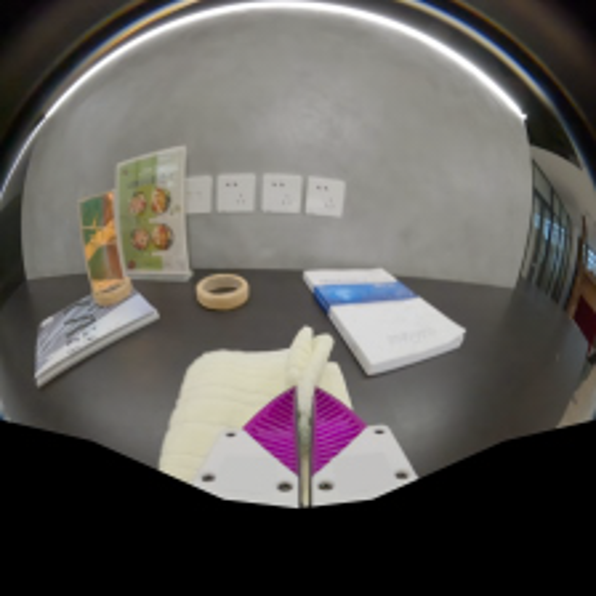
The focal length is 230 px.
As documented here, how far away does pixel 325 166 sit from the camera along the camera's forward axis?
472 mm

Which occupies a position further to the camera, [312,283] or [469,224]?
[469,224]

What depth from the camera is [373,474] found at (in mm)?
62

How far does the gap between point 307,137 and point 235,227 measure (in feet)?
0.896

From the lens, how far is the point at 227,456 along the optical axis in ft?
0.244

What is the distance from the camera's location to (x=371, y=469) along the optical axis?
65 millimetres

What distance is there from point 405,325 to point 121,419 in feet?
1.417

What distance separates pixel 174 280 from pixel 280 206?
0.304 meters

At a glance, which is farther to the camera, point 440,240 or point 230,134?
point 440,240

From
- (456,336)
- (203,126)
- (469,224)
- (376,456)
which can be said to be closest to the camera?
(376,456)

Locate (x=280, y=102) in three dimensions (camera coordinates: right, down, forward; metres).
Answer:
(-0.040, -0.445, 0.387)

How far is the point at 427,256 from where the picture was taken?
598 millimetres

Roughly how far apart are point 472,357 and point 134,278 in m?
0.764

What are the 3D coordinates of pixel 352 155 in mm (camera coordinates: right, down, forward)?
(127, -332, 463)

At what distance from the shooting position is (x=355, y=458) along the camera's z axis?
0.073 metres

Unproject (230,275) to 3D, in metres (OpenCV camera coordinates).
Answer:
(-0.139, -0.045, 0.461)

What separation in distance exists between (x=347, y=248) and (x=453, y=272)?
0.388 m

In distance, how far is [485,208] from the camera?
1.751 ft

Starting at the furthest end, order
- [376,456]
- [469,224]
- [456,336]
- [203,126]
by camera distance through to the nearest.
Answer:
[469,224] > [203,126] > [456,336] > [376,456]

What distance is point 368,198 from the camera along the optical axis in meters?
0.514

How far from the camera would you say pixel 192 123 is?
38.4 cm

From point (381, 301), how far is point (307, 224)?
0.826 ft
